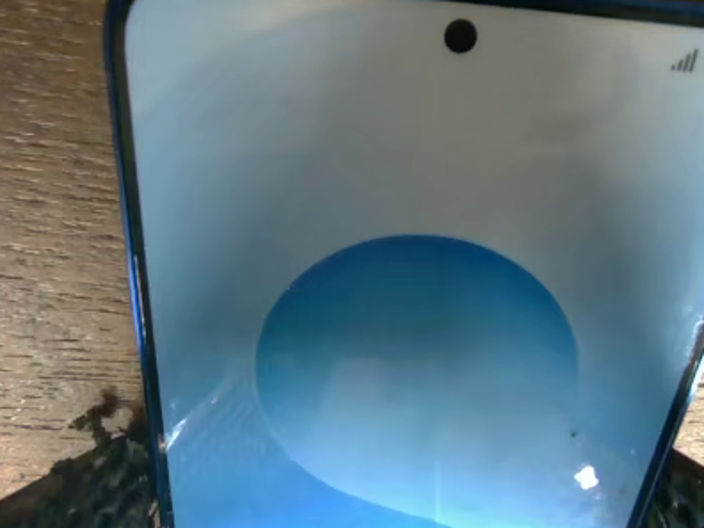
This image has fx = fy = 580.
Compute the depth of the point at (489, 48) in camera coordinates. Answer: 6.0 cm.
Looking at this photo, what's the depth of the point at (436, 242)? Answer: 7.1 cm.
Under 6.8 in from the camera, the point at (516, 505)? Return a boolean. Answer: True
